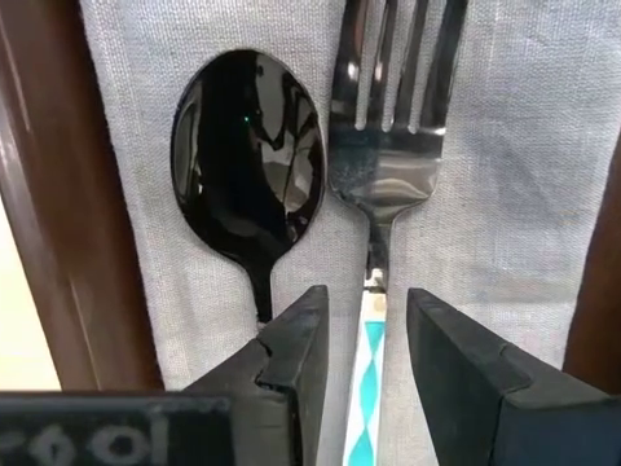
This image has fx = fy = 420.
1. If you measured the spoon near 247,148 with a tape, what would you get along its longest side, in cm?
close to 5.3cm
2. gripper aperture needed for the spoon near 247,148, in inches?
1.3in or so.
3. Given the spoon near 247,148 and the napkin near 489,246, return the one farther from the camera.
The napkin is more distant.
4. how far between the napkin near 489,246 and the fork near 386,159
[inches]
That's roughly 1.5in.
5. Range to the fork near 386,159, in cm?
Depth: 9.7cm.
